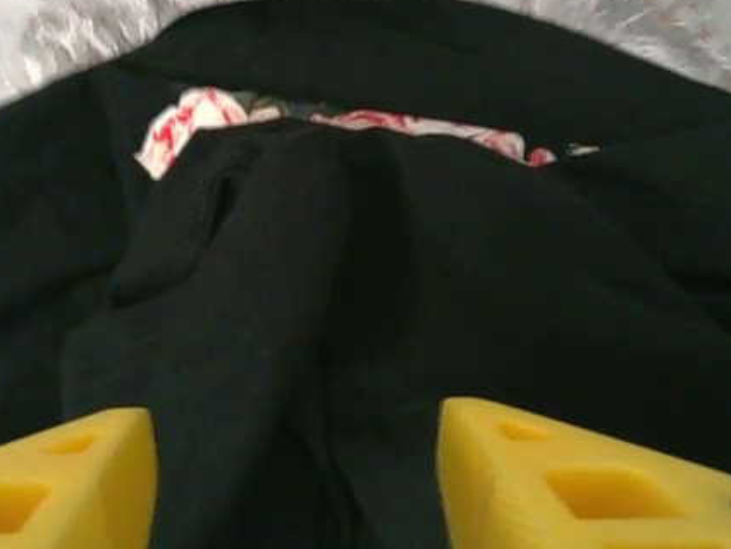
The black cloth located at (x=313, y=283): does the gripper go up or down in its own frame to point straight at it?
down

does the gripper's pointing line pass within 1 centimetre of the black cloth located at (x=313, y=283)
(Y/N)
N

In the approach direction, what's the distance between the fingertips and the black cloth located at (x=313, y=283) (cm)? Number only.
7.1

